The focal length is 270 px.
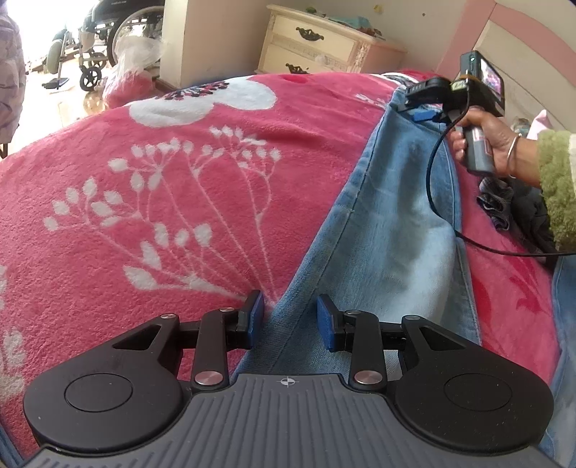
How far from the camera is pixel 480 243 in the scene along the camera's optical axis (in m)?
0.257

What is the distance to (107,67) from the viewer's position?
39.97 inches

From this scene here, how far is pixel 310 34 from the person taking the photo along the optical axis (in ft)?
2.840

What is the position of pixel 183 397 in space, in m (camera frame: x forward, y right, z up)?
(0.053, -0.026, -0.039)

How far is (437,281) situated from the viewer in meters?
0.182

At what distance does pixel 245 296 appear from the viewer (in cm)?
15.1

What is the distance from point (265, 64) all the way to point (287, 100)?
1029 millimetres

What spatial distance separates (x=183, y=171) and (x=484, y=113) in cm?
34.7

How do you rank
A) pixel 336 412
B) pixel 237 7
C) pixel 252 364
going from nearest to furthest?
pixel 336 412
pixel 252 364
pixel 237 7

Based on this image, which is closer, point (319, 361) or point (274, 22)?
point (319, 361)

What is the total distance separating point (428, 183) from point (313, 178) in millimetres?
141

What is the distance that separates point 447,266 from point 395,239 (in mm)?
51

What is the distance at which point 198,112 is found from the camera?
0.244 meters

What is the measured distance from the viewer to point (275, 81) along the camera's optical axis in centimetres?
34.4

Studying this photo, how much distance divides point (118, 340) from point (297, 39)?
120.6cm

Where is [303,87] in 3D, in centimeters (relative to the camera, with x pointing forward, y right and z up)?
(35.2, 1.9, 21.7)

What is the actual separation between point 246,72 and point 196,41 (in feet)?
1.148

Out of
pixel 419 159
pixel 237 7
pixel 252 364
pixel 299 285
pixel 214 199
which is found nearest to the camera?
pixel 252 364

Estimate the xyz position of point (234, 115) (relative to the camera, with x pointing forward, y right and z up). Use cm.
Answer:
(25.7, -5.8, 12.5)

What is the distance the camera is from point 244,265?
0.163 metres

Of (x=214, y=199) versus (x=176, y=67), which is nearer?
(x=214, y=199)

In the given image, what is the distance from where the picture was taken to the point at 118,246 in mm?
142

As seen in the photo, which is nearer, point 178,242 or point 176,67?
point 178,242
